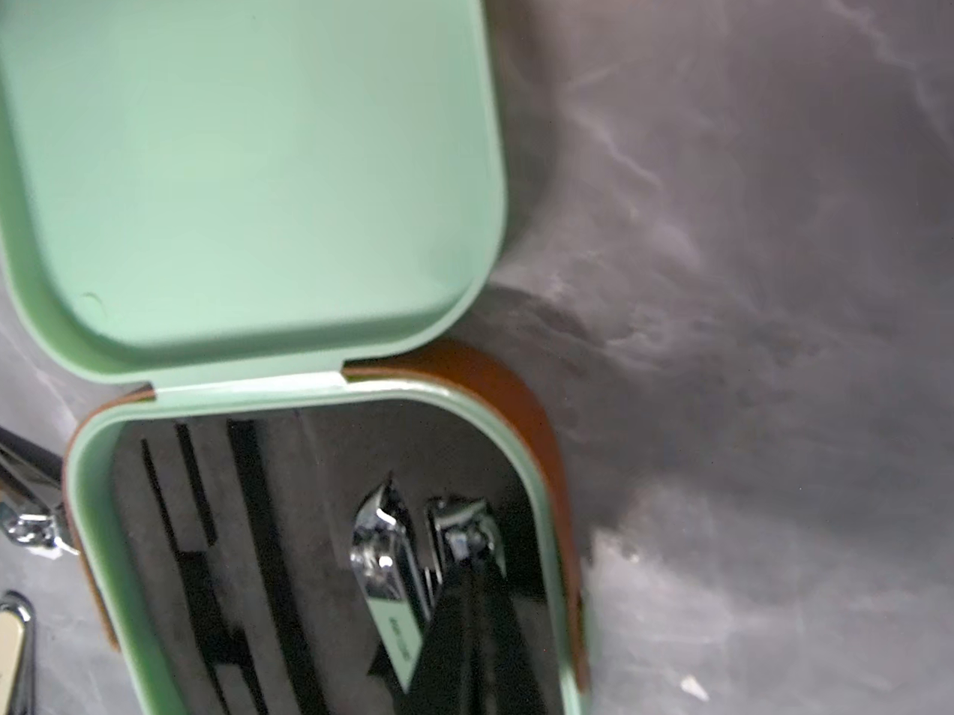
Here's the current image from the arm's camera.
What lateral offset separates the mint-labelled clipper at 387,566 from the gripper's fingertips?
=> left by 1.3 cm
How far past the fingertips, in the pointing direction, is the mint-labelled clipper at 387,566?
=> 0.8 cm
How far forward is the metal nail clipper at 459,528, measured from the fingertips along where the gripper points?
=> 0.9 cm
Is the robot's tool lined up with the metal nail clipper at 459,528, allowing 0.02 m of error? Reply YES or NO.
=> YES
